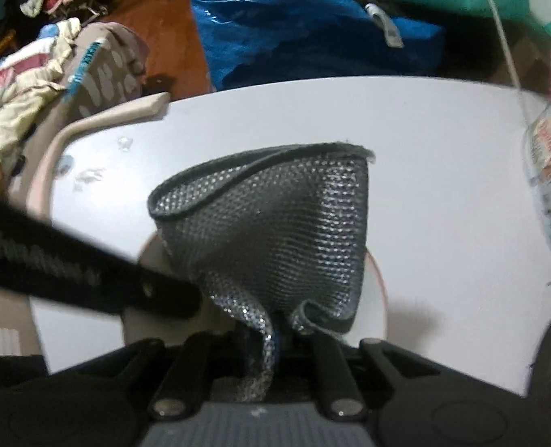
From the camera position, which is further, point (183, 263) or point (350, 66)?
point (350, 66)

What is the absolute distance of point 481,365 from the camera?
0.157 m

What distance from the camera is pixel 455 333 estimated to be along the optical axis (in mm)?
168

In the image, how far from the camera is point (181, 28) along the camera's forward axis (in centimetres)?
149.3

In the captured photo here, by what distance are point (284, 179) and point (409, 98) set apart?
0.214 meters

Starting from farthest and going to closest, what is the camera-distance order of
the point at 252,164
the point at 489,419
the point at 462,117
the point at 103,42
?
the point at 103,42
the point at 462,117
the point at 252,164
the point at 489,419

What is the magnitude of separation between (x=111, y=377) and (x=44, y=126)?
0.803 meters

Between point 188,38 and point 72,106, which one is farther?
point 188,38

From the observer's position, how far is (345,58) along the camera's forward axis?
34.4 centimetres

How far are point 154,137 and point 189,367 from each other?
0.731 ft

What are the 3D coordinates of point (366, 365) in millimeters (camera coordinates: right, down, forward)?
(25, 38, 73)

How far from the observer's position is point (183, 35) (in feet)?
4.763

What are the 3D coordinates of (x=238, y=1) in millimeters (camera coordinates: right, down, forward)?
(-41, -279, 300)

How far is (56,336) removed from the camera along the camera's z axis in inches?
6.83

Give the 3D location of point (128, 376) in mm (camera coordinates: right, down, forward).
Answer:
(-35, 36, 59)

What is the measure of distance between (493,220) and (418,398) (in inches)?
8.38

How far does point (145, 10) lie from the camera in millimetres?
1701

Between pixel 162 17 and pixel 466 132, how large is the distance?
2.125 meters

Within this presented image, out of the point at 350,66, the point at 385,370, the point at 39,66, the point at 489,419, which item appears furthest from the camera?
the point at 39,66

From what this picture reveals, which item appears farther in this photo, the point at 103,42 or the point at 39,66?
the point at 103,42

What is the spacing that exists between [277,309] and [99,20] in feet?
9.004

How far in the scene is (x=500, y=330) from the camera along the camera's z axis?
6.52 inches

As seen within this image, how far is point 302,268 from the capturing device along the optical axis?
0.393 ft
